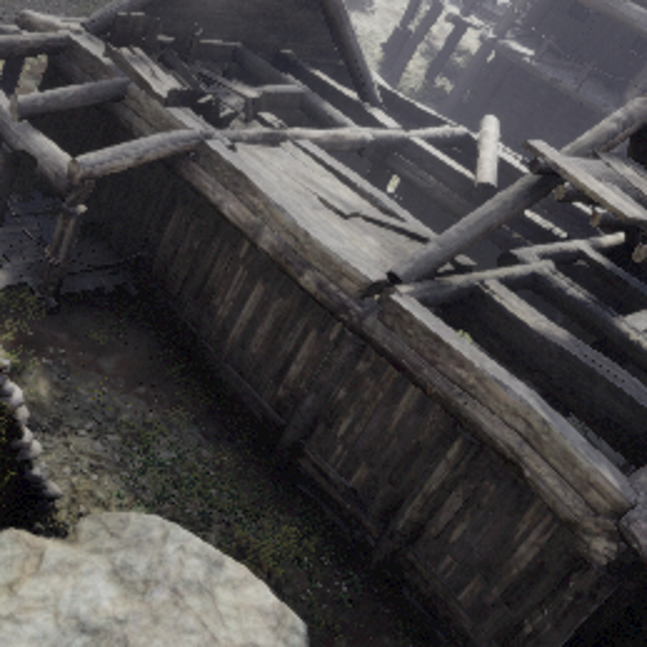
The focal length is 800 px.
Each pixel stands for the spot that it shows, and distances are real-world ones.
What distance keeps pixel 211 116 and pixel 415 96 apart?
15.4m

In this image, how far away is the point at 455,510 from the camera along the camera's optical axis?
12.0m

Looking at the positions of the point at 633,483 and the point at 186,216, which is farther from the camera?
the point at 186,216

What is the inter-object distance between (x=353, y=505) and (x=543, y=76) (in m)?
18.6

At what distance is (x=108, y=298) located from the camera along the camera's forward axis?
15.5 meters

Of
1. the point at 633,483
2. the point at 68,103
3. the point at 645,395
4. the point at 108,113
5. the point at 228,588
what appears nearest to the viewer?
the point at 228,588

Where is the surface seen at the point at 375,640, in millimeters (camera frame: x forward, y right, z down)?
(11870, 767, 4797)

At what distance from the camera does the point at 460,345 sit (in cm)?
1204

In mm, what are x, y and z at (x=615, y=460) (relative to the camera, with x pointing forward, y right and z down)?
(17999, 5805, 3012)

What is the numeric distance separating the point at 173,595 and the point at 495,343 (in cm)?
731

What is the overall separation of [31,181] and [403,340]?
32.3ft

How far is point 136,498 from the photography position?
39.0ft

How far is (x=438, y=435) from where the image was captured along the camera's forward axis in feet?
39.9

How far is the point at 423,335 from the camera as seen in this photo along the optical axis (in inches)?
481

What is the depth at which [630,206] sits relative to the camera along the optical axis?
498 inches

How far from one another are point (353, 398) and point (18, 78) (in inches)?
479

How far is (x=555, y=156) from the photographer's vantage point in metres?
13.7

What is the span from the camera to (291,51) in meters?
22.1

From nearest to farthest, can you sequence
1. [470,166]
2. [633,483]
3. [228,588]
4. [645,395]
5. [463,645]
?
[228,588]
[633,483]
[463,645]
[645,395]
[470,166]

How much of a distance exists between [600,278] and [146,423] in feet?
31.0

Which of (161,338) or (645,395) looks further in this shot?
(161,338)

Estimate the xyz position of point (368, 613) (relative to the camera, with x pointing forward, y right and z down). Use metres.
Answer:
(12.23, 0.67, 4.50)

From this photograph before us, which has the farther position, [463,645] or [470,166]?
[470,166]
